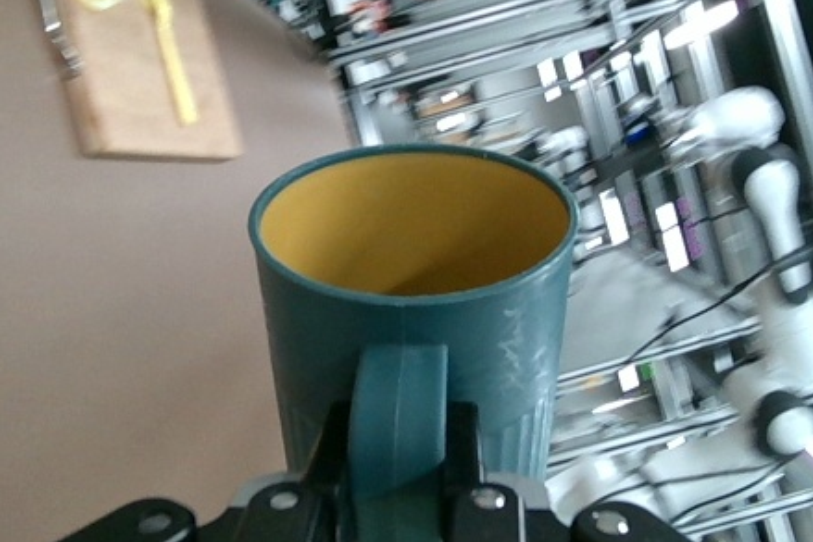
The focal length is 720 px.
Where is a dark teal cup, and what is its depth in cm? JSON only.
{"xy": [413, 263], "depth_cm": 20.9}
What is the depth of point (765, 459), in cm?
107.2
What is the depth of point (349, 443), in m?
0.13
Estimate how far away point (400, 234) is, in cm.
20.6
